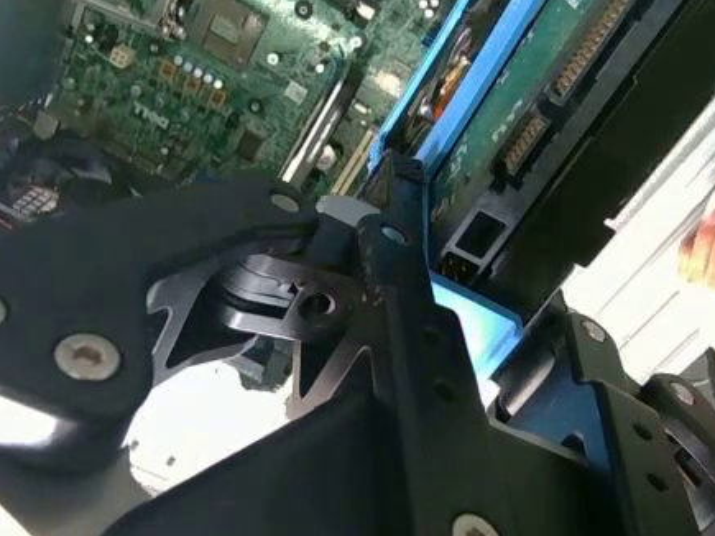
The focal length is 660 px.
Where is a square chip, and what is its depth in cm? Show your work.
Pixel: (227, 30)
Edge pixels: (196, 9), (255, 45)
Apparent size = √((255 − 196)² + (45 − 9)²) = 69 px
True size ≈ 4.3 cm
Distance = focal length × true size ÷ apparent size = 660 × 4.3 ÷ 69 = 41.1 cm
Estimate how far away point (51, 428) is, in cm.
6.1
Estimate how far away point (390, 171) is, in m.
0.15
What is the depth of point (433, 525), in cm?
6.2
